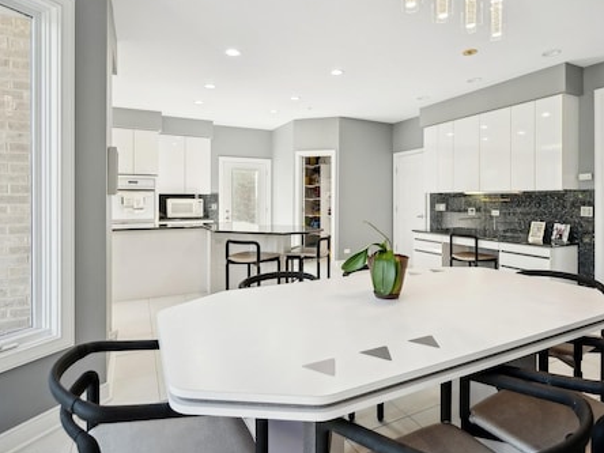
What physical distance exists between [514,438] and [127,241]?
14.7 feet

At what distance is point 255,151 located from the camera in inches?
318

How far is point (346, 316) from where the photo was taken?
153cm

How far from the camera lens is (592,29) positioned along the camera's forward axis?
3099 millimetres

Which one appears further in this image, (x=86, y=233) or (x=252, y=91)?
(x=252, y=91)

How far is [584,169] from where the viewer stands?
4.07 metres

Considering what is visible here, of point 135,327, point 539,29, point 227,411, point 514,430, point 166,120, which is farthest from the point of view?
point 166,120

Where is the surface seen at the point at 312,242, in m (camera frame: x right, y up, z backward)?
(0.21, -0.28, -6.90)

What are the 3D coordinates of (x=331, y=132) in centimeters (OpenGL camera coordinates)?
(55, 172, -679)

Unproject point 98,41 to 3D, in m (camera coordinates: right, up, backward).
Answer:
(-1.24, 1.14, -2.33)

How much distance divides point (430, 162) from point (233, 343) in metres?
5.27

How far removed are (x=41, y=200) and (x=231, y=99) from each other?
4.04 m

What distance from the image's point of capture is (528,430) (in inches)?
49.0

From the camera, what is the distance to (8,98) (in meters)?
2.10

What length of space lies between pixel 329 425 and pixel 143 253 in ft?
14.2

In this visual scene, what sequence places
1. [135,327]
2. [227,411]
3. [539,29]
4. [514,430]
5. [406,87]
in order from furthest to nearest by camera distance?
1. [406,87]
2. [135,327]
3. [539,29]
4. [514,430]
5. [227,411]

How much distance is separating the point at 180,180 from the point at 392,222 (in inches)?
163

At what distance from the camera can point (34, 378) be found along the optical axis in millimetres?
2156

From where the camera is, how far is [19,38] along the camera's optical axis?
210 cm

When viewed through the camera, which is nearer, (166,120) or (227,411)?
(227,411)

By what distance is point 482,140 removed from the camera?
4.91m

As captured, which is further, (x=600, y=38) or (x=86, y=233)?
(x=600, y=38)

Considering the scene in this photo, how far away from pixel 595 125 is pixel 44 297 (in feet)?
17.1
